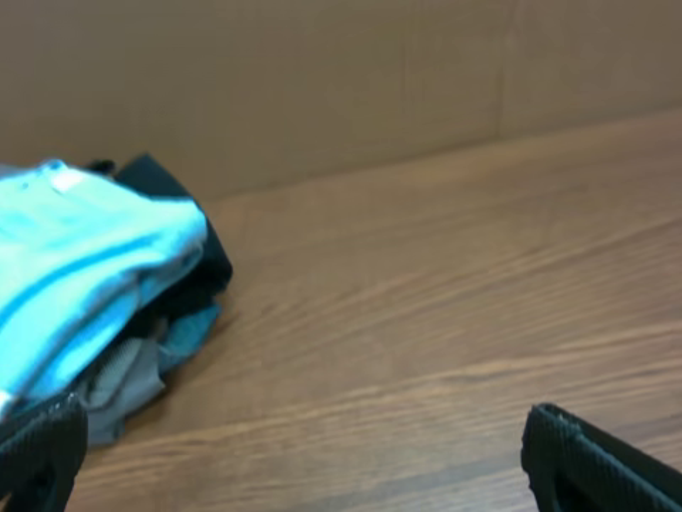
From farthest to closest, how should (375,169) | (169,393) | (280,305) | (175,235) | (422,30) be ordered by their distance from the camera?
(375,169) → (422,30) → (280,305) → (169,393) → (175,235)

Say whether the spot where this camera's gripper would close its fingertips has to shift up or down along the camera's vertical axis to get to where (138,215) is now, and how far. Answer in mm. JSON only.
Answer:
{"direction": "up", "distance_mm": 61}

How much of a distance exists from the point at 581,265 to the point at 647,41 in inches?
16.96

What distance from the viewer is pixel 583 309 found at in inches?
15.54

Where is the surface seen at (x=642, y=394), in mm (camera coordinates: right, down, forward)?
(203, 93, 323)

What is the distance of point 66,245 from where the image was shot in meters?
0.288

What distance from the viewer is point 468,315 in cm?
39.9

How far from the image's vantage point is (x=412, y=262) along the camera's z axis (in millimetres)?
467

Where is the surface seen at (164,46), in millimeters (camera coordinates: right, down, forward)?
(-200, -237, 507)

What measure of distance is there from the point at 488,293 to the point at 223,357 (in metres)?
0.237

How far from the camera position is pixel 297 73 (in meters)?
0.565

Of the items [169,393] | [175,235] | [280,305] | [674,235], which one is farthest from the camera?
[674,235]

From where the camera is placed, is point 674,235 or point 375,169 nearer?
point 674,235

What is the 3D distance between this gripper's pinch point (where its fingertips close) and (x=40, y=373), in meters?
0.236

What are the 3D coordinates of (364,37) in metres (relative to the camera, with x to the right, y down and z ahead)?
(0.028, -0.265, 0.562)

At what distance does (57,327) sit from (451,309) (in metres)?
0.300

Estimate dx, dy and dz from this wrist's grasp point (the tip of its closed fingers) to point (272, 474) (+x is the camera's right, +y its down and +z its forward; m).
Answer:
(-0.037, 0.107, 0.199)

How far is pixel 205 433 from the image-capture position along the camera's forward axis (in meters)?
0.323

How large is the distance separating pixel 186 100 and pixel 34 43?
0.166 m

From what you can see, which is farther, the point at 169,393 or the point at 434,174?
the point at 434,174

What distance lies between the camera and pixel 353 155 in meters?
0.648

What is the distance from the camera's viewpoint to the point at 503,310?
0.400 metres

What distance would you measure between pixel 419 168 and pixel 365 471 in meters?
0.440

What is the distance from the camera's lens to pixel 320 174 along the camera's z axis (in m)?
0.650

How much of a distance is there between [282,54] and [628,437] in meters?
0.499

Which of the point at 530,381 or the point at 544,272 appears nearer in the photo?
the point at 530,381

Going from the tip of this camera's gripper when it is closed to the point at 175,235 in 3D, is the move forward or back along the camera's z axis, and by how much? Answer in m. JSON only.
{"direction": "forward", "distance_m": 0.198}
